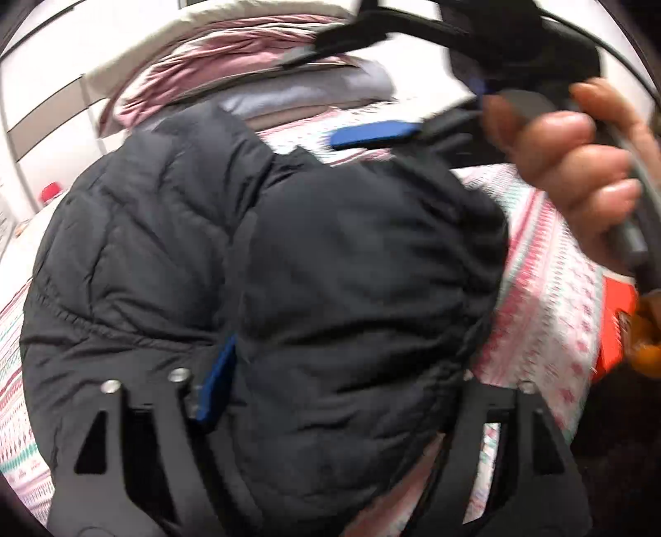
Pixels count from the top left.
I need the actual distance from the surface at (499,315) to the surface at (259,62), not the on-screen one. Measure in cm. Format: JSON -> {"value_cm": 73.7}
Say how far the surface at (424,101) is from the surface at (407,82). Measure in cm. Format: JSON -> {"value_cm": 15.0}
Distance of the surface at (424,101) from camera < 40 cm? Format: JSON -> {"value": false}
From the camera's point of view, is the surface at (407,82) or the surface at (270,100) farther away? Format: JSON -> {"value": "surface at (407,82)"}
